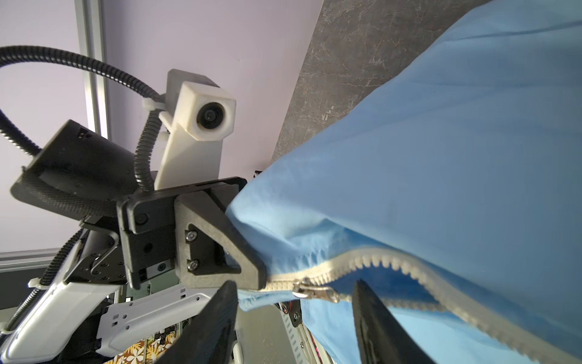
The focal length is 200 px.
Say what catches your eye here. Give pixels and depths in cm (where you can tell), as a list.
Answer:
- small metal slider [310,291]: 10.4 cm
- zipper [393,261]

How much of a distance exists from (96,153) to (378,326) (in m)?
0.232

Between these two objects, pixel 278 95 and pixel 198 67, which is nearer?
pixel 198 67

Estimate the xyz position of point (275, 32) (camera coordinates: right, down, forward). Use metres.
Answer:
(-0.044, -0.313, 0.474)

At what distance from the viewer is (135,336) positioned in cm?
33.7

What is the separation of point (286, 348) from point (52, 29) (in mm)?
704

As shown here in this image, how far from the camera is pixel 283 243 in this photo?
116mm

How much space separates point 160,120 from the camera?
152mm

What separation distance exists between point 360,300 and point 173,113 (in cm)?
15.5

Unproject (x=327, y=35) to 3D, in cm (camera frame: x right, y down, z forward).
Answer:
(6.6, -25.5, 39.5)

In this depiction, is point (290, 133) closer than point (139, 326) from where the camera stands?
No

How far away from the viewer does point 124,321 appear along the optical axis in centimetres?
33.3

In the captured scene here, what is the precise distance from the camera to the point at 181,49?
0.421m

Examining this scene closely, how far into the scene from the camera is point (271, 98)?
55.3 cm

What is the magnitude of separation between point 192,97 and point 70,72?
438 millimetres

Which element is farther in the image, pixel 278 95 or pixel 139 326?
pixel 278 95

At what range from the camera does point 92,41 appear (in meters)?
0.351

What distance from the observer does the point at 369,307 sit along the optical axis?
0.232 ft
